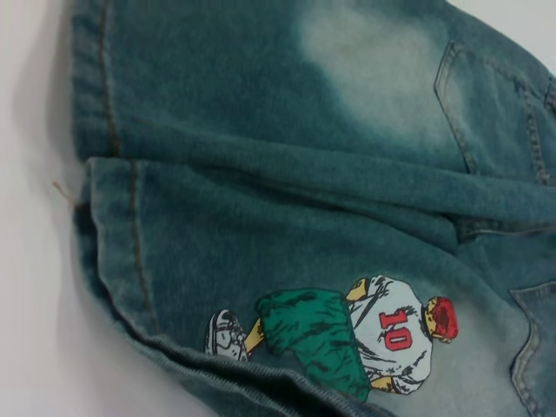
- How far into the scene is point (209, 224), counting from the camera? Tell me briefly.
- The range from the camera to point (209, 224) is 0.212 m.
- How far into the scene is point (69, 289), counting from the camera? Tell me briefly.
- The range from the camera to point (69, 289) is 0.180 m.
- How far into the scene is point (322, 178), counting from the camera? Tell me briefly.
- The range from the camera to point (322, 178) is 0.238 m.
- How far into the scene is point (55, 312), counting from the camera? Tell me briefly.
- The range from the camera to point (55, 312) is 0.175 m.
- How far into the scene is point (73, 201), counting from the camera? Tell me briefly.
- The range from the camera to point (73, 201) is 0.190 m.
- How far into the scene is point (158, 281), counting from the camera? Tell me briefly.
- The range from the camera to point (158, 281) is 0.193 m.
